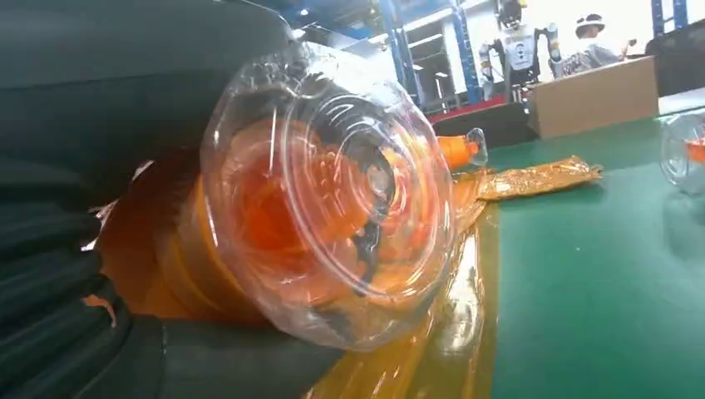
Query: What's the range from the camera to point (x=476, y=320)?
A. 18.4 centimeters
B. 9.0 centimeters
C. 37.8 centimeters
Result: A.
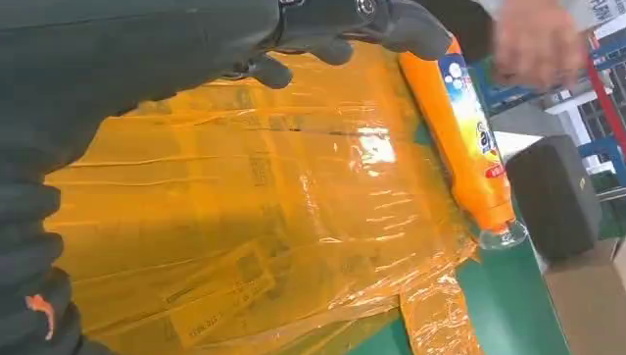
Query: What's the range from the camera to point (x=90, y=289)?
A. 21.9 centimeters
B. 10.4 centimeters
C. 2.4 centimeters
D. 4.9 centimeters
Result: A.
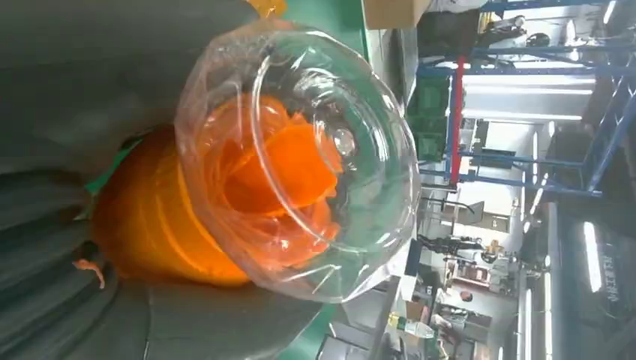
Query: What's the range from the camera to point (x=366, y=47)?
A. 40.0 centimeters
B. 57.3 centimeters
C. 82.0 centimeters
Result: C.
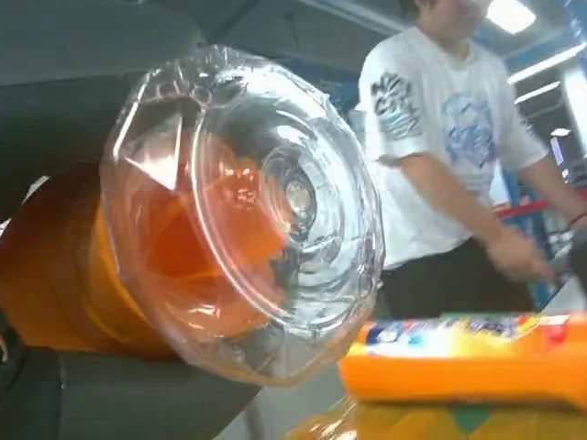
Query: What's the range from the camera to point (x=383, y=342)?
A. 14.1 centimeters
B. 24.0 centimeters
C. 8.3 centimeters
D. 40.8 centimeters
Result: D.
